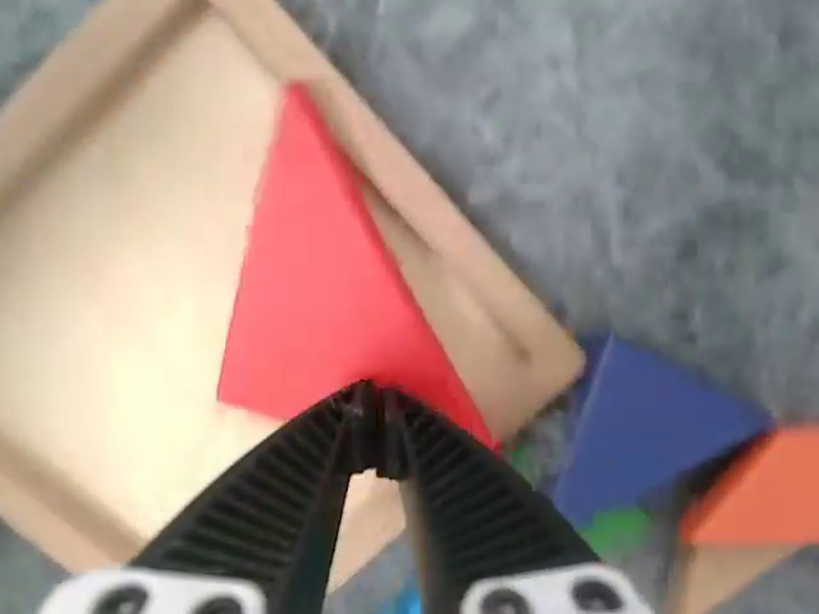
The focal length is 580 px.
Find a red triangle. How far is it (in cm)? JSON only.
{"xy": [326, 294], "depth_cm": 12.5}
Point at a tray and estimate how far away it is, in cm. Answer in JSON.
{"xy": [437, 275], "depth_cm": 13.0}
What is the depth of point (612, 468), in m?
0.131
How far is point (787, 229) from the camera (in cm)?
13.2
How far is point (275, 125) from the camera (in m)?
0.119
